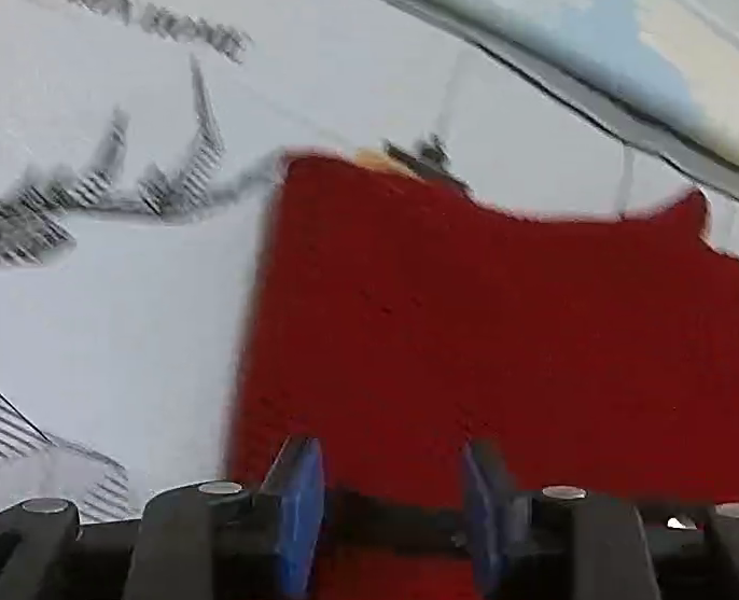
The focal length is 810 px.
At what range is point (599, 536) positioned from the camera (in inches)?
3.63

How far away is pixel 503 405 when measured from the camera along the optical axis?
11.27 inches

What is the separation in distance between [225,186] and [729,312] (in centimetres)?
23.8

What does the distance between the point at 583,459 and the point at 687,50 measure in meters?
0.273

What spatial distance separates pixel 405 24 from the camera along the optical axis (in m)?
0.365

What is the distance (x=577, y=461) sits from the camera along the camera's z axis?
291mm

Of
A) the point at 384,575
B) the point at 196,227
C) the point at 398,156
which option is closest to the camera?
the point at 384,575

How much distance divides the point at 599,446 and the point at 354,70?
0.188 metres

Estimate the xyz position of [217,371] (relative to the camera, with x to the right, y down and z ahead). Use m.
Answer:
(-0.052, 0.024, 0.272)

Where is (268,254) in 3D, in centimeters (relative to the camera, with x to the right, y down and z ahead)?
(-3.5, -1.5, 27.7)

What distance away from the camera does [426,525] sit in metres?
0.243

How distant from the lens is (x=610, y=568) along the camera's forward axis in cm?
8.4

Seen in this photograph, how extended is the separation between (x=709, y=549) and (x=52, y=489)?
206 mm

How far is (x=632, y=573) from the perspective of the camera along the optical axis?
0.082 meters

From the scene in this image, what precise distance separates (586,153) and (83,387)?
25.6 cm

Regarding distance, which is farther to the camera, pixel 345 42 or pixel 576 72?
pixel 576 72

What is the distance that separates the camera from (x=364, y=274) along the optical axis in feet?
0.930

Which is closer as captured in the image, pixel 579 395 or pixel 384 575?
pixel 384 575

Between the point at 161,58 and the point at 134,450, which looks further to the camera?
the point at 161,58

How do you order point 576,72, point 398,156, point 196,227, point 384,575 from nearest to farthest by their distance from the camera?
point 384,575 → point 196,227 → point 398,156 → point 576,72

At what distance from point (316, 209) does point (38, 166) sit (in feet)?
0.338

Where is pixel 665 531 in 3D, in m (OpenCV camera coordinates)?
(0.037, 0.030, 0.096)

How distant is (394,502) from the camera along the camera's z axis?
24.9cm
